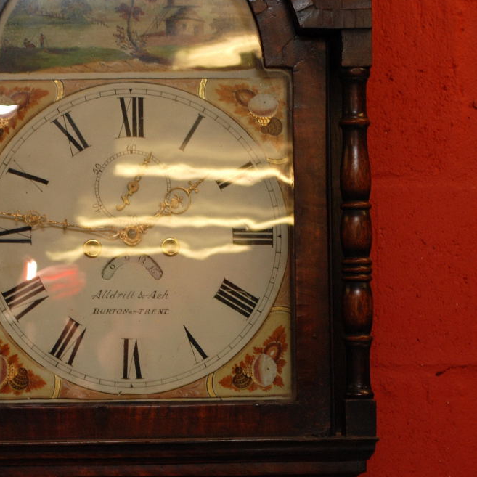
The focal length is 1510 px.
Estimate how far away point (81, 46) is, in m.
1.646
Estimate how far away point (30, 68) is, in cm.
164.4
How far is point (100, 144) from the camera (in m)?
1.641
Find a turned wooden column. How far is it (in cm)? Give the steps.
Position in the image: (357, 232)
Opposite edges: (354, 70), (357, 395)
Span in pixels = √((357 − 354)² + (395 − 70)²) = 325 px
Real span ≈ 34.7 cm
Distance from the camera = focal length × real span / span in pixels = 1510 × 34.7 / 325 = 161.2 cm
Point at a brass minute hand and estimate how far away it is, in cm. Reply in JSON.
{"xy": [101, 230], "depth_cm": 163.0}
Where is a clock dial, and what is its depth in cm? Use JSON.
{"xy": [132, 239], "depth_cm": 163.0}
